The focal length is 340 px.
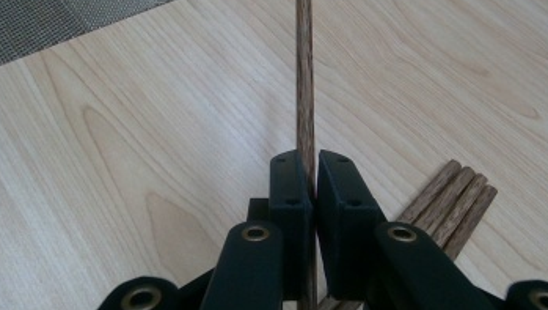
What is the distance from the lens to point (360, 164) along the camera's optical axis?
183mm

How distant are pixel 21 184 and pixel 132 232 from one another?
5.4 centimetres

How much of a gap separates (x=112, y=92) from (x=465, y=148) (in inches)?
7.91

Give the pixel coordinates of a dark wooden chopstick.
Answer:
(303,63)

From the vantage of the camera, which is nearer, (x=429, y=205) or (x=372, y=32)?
(x=429, y=205)

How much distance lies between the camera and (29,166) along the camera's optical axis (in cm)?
15.4

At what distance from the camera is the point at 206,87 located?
19.1 cm

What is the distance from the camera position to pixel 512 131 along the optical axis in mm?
213

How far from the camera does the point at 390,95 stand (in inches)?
8.29

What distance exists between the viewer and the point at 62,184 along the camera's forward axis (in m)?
0.152

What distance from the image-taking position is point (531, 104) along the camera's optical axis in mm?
227

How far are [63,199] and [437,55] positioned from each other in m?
0.239

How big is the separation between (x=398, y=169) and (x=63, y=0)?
21.8cm

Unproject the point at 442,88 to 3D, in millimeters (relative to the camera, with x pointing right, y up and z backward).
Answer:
(108, 42, -220)

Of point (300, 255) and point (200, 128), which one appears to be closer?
point (300, 255)

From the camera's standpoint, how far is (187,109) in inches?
7.17

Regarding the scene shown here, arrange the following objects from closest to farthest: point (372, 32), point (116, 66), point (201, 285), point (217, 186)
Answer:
point (201, 285)
point (217, 186)
point (116, 66)
point (372, 32)

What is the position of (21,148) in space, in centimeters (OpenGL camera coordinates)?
(-11.7, 0.3, -15.7)
